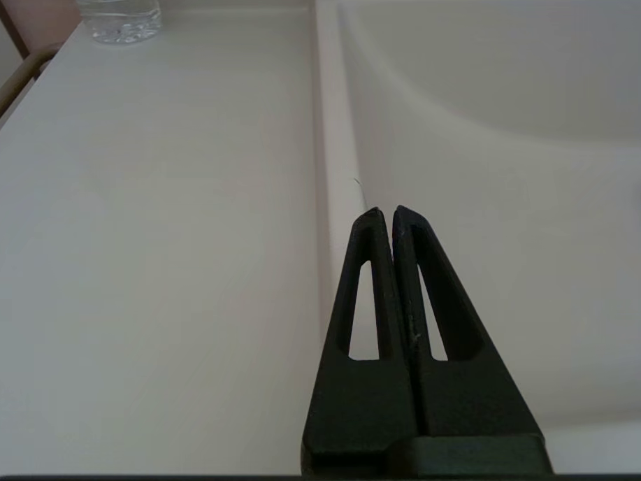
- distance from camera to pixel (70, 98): 37.6 centimetres
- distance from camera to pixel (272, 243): 27.0 centimetres
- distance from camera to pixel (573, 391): 26.5 centimetres
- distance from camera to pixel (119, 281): 25.8 centimetres
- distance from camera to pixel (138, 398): 21.4 centimetres
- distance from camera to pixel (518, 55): 36.4 centimetres
